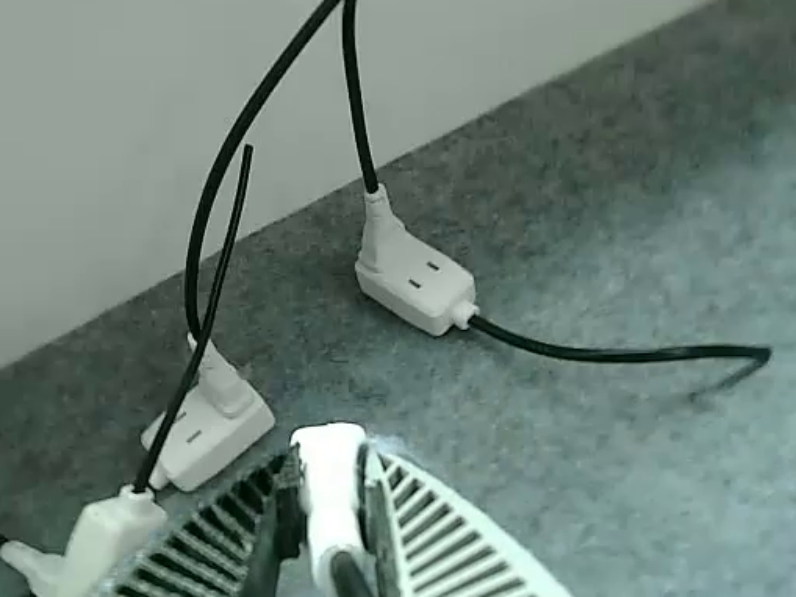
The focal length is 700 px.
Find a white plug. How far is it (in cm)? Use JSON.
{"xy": [118, 525], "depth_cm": 24.3}
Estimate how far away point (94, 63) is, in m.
0.29
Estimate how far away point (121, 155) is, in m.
0.32
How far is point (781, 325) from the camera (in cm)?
27.6
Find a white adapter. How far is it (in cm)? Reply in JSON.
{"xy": [402, 272], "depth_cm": 30.3}
